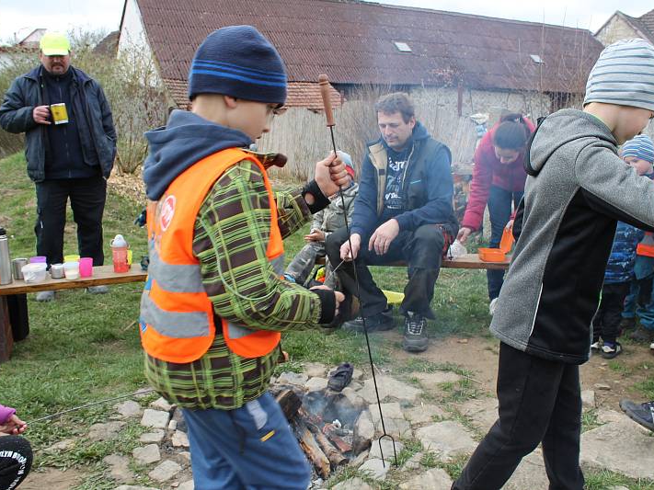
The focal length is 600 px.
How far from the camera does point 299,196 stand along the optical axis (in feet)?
7.65

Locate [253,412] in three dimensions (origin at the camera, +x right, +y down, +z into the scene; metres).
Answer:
(-0.23, 0.51, 1.84)

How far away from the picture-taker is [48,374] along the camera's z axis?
4.17 meters

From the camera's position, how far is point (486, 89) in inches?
720

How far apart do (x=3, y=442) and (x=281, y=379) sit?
6.07 feet

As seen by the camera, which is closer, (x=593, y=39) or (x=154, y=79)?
(x=154, y=79)

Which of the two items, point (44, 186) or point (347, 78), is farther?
point (347, 78)

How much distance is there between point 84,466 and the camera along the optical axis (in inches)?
121

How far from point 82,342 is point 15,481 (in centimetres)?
248

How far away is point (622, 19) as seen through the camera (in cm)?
2699

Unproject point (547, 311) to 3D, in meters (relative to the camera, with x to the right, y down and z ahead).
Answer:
(0.79, 0.24, 2.12)

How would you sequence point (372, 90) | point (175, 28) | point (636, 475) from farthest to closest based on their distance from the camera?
point (175, 28)
point (372, 90)
point (636, 475)

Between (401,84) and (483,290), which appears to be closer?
(483,290)

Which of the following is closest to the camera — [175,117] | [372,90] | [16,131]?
[175,117]

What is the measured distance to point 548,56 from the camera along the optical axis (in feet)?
72.9

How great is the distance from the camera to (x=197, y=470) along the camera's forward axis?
6.53ft

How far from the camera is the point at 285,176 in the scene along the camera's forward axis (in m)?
13.4

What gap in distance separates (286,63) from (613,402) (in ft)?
57.1

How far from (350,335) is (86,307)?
8.46 ft

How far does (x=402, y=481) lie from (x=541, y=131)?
1743mm

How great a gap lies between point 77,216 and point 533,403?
4.96 meters

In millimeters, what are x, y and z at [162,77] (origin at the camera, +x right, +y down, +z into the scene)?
(-4260, -4336, 15616)

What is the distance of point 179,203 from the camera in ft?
5.61
